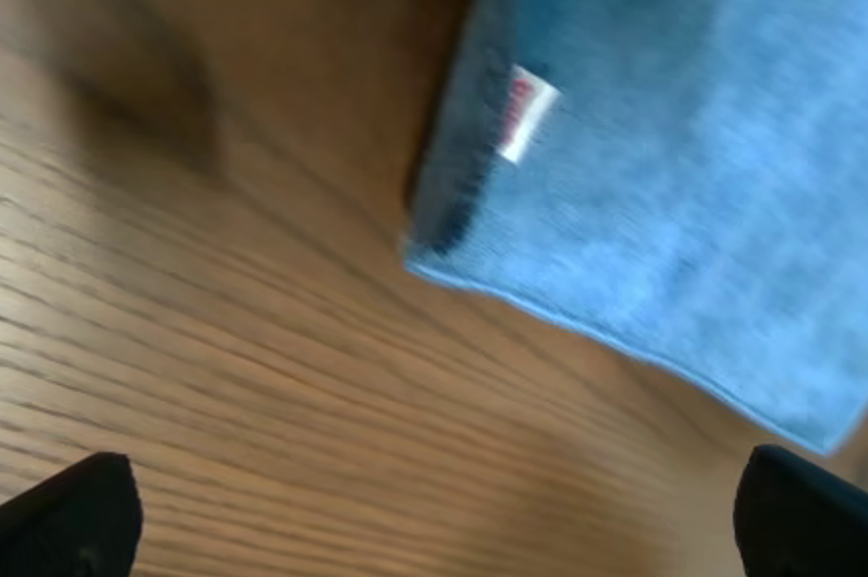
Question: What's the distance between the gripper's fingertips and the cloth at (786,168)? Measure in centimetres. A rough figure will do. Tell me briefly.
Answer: About 18 centimeters straight-line.

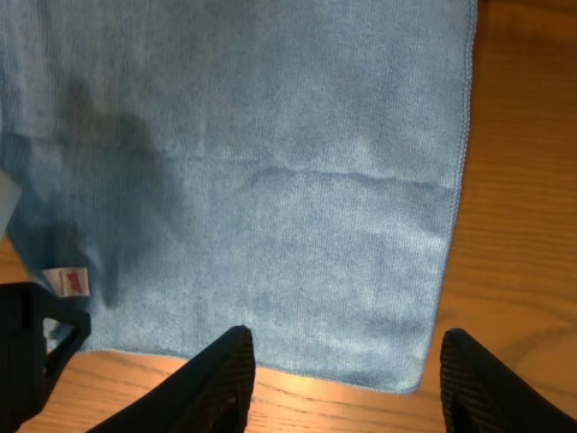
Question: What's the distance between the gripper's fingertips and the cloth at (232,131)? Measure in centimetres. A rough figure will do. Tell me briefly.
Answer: About 20 centimeters straight-line.

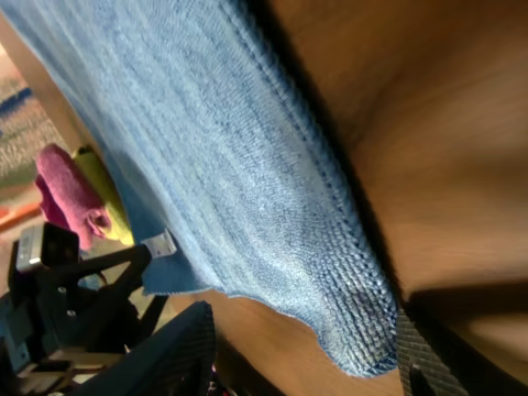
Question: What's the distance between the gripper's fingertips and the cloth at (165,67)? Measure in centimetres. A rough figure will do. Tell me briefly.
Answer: About 10 centimeters straight-line.

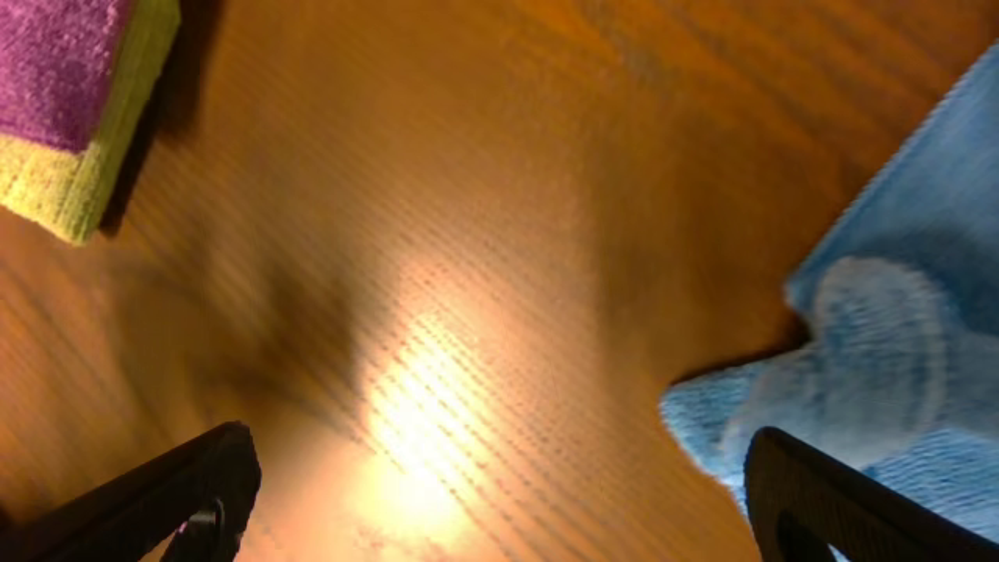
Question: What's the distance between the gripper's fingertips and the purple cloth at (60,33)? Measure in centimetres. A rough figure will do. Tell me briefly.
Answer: About 23 centimeters straight-line.

